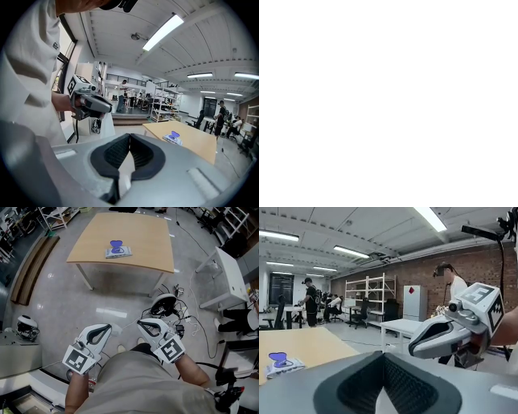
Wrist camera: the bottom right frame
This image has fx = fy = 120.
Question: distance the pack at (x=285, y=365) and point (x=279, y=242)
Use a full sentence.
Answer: The estimated distance from point (x=279, y=242) to the pack at (x=285, y=365) is 4.95 m.

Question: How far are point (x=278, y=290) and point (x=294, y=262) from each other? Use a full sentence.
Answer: As the crow flies, point (x=278, y=290) to point (x=294, y=262) is 1.71 m.

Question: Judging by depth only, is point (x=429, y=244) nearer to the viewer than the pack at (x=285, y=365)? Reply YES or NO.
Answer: NO.

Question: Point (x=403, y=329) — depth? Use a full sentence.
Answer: The distance between the lens and point (x=403, y=329) is 1.74 m.

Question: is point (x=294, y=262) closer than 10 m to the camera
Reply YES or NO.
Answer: YES.

